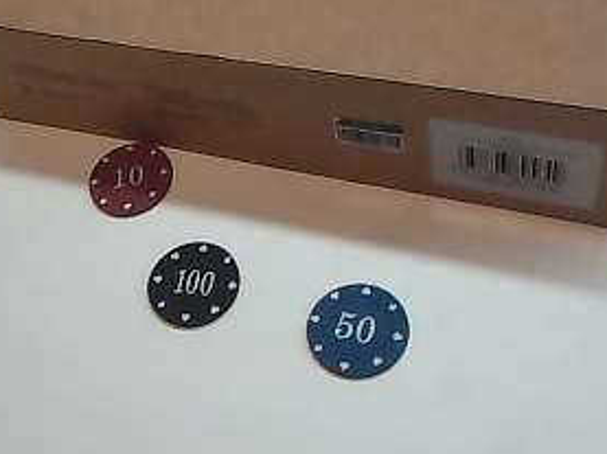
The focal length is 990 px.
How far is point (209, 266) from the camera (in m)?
0.41
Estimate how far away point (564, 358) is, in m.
0.35
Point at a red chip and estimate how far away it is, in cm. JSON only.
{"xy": [132, 178], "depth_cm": 44.4}
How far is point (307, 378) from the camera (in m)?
0.37
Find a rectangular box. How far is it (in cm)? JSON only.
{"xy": [454, 80], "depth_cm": 35.1}
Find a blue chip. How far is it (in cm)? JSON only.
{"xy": [356, 327], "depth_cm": 37.8}
